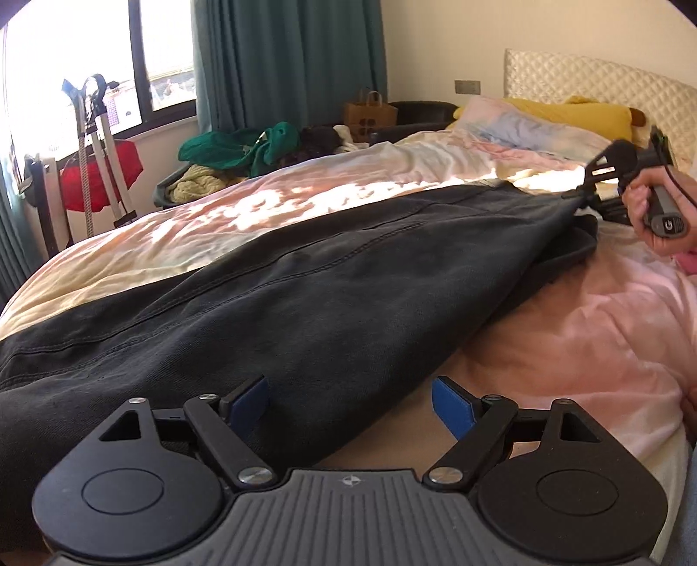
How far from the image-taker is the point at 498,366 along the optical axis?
204 millimetres

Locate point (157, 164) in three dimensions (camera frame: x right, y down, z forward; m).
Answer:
(-1.067, -0.767, 1.431)

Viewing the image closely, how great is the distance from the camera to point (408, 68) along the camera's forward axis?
1767mm

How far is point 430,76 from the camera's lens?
5.551 feet

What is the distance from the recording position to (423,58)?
1639mm

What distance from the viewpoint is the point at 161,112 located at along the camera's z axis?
52.69 inches

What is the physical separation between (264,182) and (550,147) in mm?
970

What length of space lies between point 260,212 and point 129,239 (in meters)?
0.231

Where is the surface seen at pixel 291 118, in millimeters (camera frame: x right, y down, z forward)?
(-343, -1070, 1635)

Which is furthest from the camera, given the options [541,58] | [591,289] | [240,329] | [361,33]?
[361,33]

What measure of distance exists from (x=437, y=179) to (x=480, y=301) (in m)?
0.516

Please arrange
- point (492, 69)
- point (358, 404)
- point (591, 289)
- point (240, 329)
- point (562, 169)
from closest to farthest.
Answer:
1. point (358, 404)
2. point (240, 329)
3. point (591, 289)
4. point (562, 169)
5. point (492, 69)

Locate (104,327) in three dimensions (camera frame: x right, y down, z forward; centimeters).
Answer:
(-22.3, 2.2, 23.0)

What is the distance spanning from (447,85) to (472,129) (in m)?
0.846

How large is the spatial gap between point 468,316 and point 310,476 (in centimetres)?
16.4

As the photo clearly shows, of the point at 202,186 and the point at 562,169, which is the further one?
the point at 202,186

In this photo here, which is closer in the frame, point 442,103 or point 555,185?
point 555,185

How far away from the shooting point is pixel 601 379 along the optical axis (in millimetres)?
174

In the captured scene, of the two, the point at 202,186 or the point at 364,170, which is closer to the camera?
the point at 364,170

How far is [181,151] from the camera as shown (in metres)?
1.289

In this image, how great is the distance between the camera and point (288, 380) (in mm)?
169

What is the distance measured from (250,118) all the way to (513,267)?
173.2 centimetres

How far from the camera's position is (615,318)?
0.212 m
